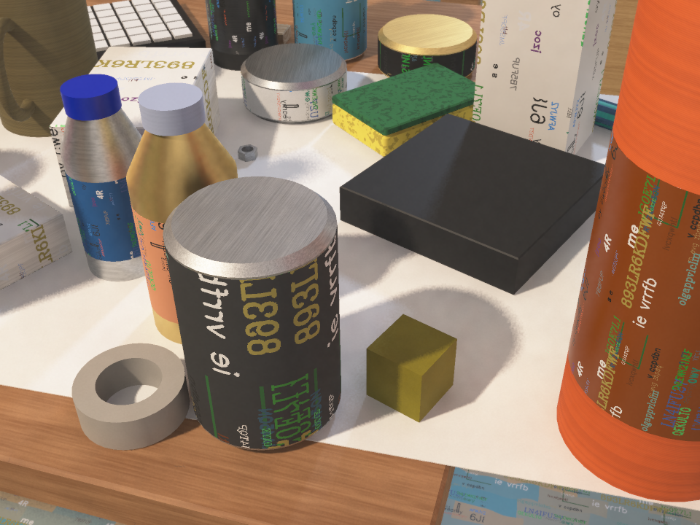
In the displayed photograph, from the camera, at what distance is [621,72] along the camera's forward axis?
81.54 inches

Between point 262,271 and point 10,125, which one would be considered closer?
point 262,271

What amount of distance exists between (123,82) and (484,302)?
29.2 centimetres

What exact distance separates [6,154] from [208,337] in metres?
0.352

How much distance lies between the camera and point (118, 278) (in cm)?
49.5

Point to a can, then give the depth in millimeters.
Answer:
(292, 82), 633 millimeters

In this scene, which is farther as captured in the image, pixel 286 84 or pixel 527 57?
pixel 286 84

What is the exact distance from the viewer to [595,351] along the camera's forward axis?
350 millimetres

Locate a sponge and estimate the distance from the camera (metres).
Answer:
(402, 106), 0.624 metres

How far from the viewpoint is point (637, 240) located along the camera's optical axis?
30.7 centimetres

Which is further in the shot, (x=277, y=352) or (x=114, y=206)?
(x=114, y=206)

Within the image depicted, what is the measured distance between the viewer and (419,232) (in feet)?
1.656

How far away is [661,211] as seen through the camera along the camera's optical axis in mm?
293

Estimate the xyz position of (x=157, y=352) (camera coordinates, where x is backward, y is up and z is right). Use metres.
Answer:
(-0.420, -0.045, -0.097)

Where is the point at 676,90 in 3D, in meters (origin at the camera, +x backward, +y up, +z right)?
(-0.270, 0.056, 0.106)

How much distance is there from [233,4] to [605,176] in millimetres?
463

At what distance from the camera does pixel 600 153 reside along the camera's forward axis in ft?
2.010

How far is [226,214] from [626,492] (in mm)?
216

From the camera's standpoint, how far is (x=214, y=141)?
40.7 centimetres
